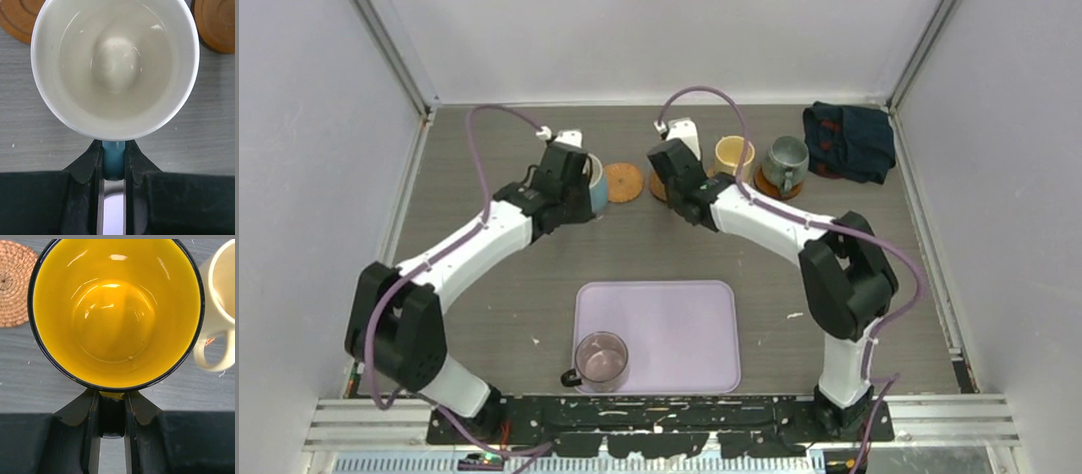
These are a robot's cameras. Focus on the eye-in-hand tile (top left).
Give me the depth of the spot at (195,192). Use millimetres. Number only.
32

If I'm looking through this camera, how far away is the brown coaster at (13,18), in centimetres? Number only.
22.5

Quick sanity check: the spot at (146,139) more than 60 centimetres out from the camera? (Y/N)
N.

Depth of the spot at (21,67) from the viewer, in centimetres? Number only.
24.0

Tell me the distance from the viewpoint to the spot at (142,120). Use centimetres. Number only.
9.9

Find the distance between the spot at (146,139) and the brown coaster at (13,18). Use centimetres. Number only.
22.7

